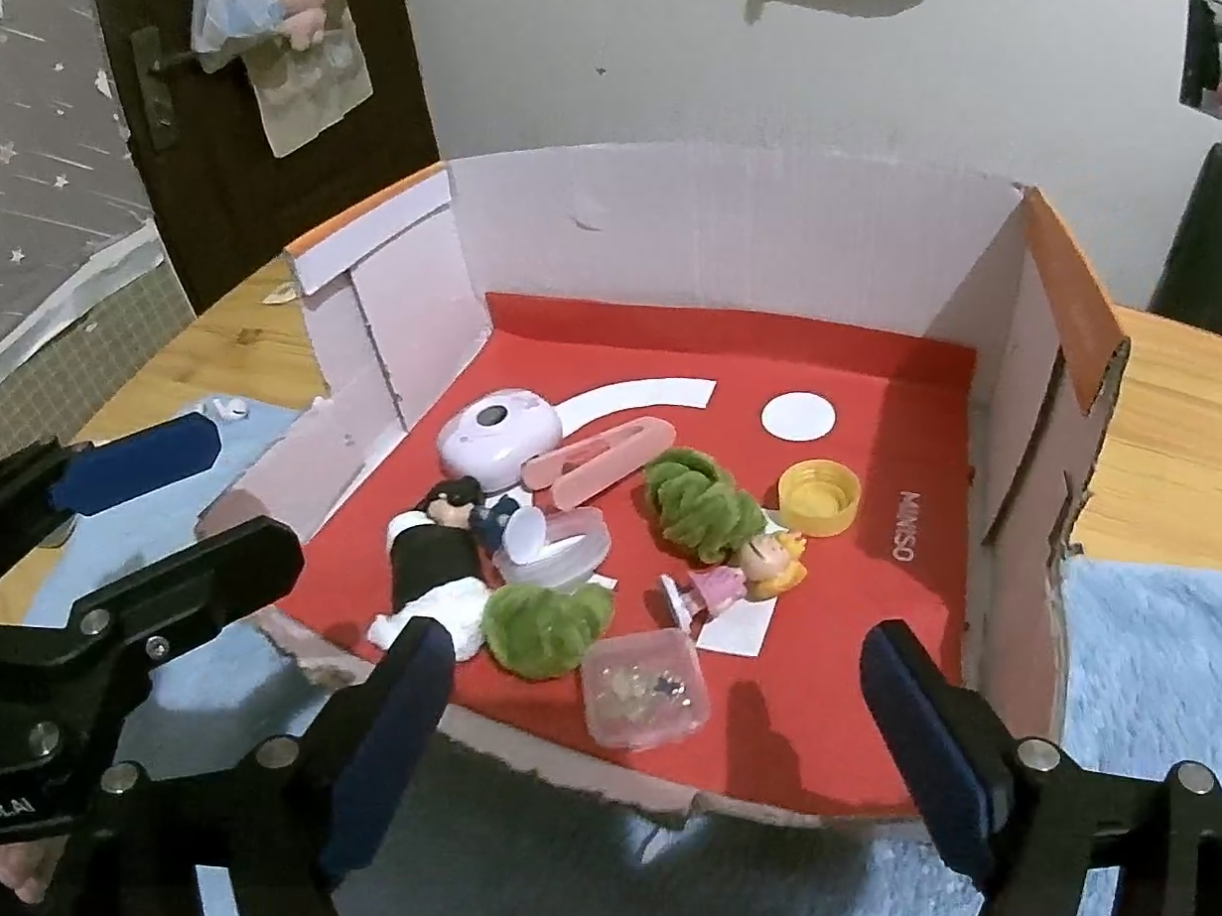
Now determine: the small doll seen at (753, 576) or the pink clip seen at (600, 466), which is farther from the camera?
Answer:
The pink clip.
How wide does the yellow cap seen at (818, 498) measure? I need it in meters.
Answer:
0.032 m.
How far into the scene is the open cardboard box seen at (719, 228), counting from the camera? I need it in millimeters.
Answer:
258 mm.
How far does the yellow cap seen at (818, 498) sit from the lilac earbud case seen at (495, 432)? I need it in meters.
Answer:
0.128 m.
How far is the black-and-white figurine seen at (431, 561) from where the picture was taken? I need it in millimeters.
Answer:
194 mm.
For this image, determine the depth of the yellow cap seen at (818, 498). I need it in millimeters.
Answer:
221 mm.
